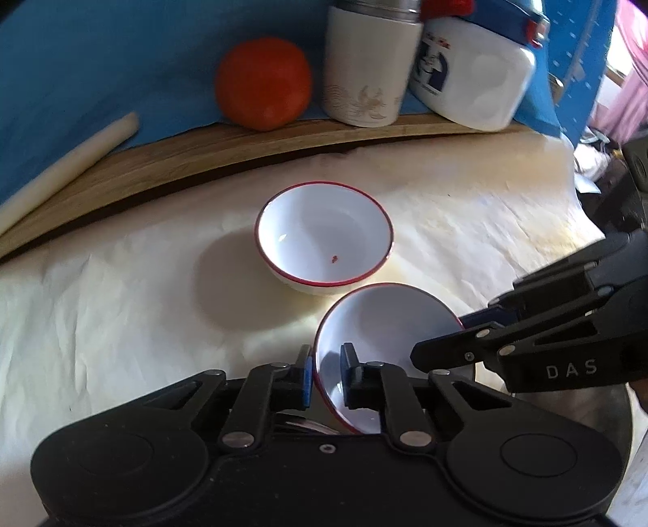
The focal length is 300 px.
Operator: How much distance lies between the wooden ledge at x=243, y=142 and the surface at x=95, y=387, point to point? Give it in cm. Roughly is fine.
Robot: 19 cm
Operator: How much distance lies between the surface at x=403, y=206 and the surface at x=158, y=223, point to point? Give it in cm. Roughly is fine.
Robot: 21 cm
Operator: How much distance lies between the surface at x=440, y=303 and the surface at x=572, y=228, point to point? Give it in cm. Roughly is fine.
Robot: 26 cm
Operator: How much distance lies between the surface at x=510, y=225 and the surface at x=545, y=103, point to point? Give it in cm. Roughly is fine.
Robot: 15 cm
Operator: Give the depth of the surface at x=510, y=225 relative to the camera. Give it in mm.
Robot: 257 mm
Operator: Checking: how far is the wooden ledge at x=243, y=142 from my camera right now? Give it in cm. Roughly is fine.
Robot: 19 cm
